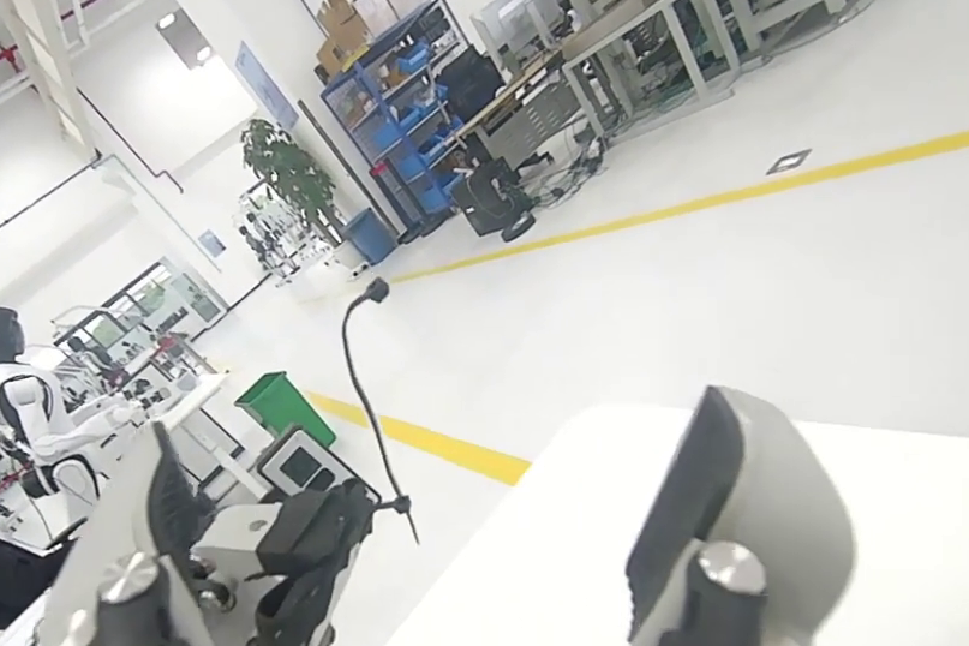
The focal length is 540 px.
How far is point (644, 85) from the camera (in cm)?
374.5
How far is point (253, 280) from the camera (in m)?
6.26
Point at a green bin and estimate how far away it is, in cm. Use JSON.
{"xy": [271, 401], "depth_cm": 257.6}
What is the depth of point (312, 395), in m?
3.50
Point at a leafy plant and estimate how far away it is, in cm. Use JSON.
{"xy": [271, 155], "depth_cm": 522.7}
